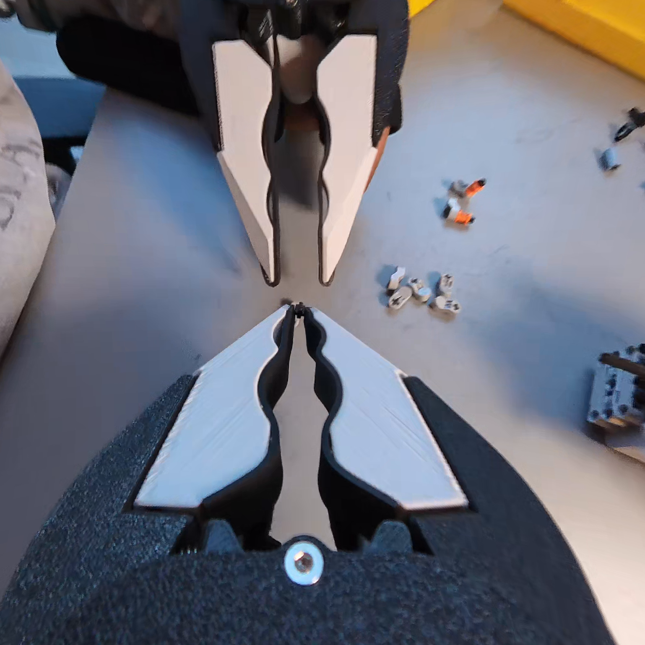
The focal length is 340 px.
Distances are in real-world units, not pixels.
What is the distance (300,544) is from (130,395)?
153 mm

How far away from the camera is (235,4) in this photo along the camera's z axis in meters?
0.15

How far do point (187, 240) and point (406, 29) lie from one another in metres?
0.15

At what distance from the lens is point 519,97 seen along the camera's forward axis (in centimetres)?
28.9

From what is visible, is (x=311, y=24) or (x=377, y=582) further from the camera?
(x=311, y=24)

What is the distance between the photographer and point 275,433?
7.7 centimetres

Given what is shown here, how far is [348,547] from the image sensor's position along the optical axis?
14.9 centimetres

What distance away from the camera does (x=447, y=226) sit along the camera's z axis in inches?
9.12

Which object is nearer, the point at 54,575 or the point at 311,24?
the point at 54,575

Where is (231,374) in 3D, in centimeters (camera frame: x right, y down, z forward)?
(-2.7, 1.5, 9.5)

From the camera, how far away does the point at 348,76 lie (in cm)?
15.3

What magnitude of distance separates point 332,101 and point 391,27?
35 mm

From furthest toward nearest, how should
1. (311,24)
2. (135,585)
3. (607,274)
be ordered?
(607,274) → (311,24) → (135,585)

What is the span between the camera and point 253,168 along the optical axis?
0.16 metres

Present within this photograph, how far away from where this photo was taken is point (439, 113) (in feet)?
0.91

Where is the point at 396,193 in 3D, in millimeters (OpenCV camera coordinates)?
(49, -86, 240)

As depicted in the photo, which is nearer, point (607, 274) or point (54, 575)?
point (54, 575)

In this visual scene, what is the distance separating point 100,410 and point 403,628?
176 millimetres

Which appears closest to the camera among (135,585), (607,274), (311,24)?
(135,585)

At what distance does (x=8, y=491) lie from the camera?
146mm

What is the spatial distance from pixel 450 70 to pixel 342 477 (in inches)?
13.52

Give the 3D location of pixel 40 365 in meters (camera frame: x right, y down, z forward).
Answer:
(-0.153, 0.024, 0.172)

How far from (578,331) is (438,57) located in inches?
9.85
